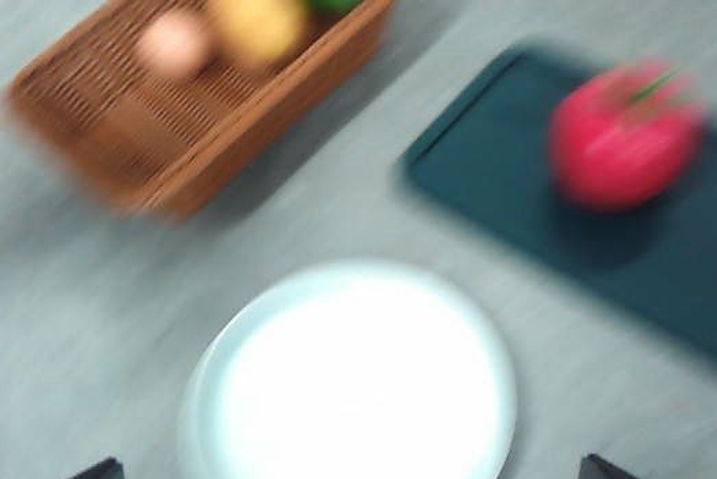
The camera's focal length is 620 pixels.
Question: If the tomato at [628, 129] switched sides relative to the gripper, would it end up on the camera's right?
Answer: no

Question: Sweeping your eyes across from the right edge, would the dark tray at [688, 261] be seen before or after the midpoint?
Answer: before

